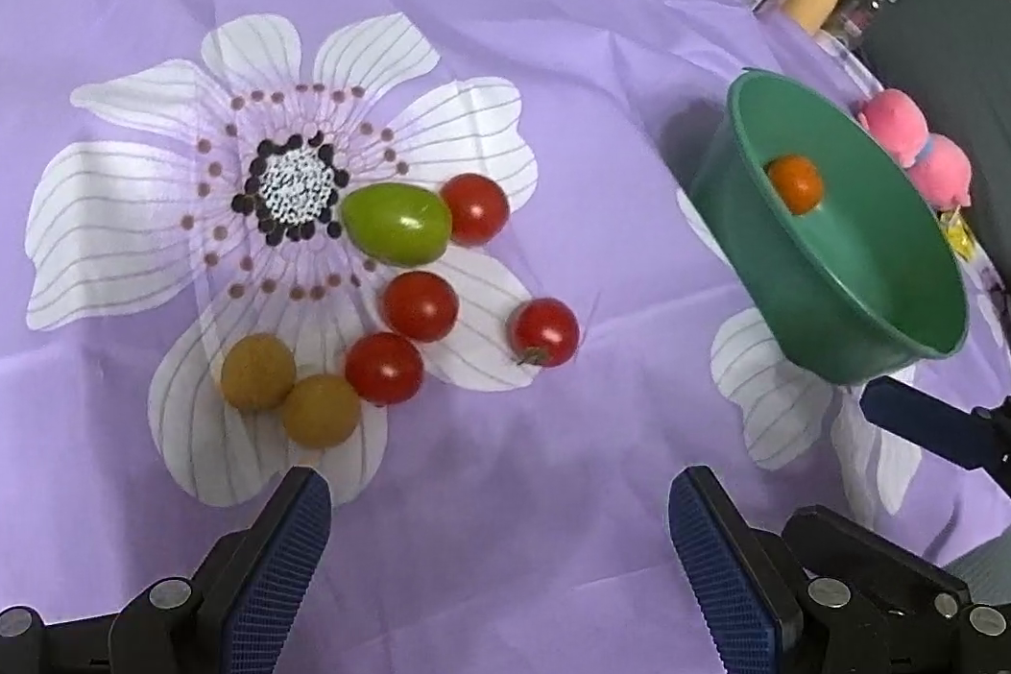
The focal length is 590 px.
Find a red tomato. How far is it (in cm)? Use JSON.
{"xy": [383, 365], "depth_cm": 19.9}
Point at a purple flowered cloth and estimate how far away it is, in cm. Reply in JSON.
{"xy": [47, 148], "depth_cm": 17.7}
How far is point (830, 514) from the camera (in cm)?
12.5
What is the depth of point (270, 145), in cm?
22.6
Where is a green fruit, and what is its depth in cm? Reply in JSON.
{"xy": [399, 222], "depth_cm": 22.8}
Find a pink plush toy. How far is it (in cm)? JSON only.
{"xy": [890, 113], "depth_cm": 56.0}
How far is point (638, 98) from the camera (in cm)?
37.8
